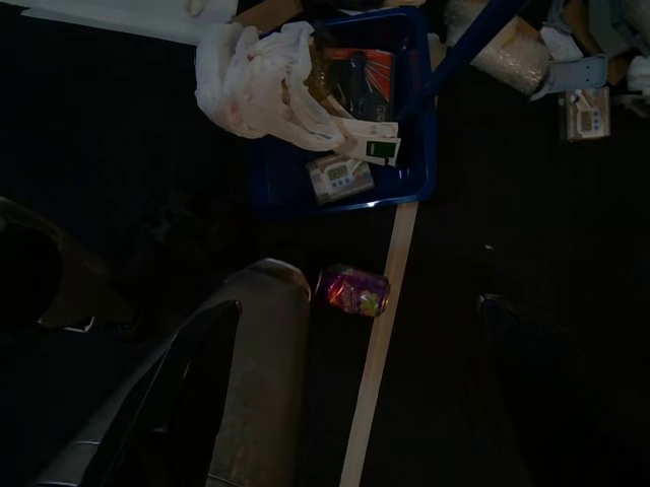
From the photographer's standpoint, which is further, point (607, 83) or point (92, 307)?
point (607, 83)

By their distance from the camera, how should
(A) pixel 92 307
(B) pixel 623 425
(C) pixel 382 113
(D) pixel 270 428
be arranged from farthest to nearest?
(C) pixel 382 113 > (A) pixel 92 307 > (D) pixel 270 428 > (B) pixel 623 425

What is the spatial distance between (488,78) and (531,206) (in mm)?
209

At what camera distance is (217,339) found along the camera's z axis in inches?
3.57

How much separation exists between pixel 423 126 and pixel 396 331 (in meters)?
0.319

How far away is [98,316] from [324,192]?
0.334 meters

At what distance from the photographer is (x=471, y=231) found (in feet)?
2.077

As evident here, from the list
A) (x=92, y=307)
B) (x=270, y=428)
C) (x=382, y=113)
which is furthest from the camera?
(x=382, y=113)

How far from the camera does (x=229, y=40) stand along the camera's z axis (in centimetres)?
55.2

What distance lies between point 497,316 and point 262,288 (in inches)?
6.45

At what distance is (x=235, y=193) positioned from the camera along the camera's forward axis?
66.1 cm

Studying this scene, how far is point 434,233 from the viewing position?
0.634 meters

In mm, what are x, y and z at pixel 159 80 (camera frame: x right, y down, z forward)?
(-269, -251, 656)

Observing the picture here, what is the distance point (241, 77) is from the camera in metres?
0.531

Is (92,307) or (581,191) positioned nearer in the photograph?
(92,307)

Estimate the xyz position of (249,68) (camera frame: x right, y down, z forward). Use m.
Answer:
(-0.098, -0.216, 0.524)

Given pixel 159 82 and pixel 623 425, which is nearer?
pixel 623 425

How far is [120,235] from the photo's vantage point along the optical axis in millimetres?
655

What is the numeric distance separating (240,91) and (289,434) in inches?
18.87

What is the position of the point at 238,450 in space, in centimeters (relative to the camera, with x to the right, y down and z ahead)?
(-2.6, 6.5, 12.1)

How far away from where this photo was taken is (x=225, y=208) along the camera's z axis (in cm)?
65.1

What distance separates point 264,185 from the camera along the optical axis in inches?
25.92

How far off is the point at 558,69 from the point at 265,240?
514 millimetres
